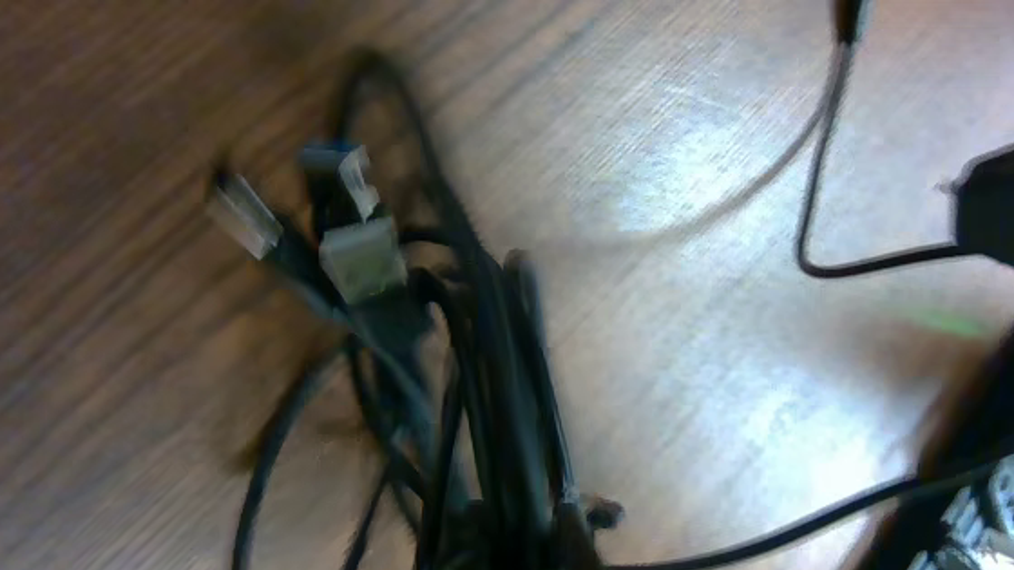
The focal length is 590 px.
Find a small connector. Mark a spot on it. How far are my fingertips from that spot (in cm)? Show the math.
Where the fingertips would meet: at (531, 534), depth ~ 9.5 cm
Small connector: at (236, 209), depth ~ 13.3 cm
Forward = object depth - fingertip depth = 13.3 - 9.5 = 3.8 cm
Right of the fingertips ~ -6.8 cm
Down from the fingertips ~ -6.1 cm
Total distance = sqrt(forward**2 + right**2 + down**2) = sqrt(3.8**2 + (-6.8)**2 + (-6.1)**2) = 9.9 cm
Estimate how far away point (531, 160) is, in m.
0.17
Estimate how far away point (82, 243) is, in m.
0.12
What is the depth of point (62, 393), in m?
0.13
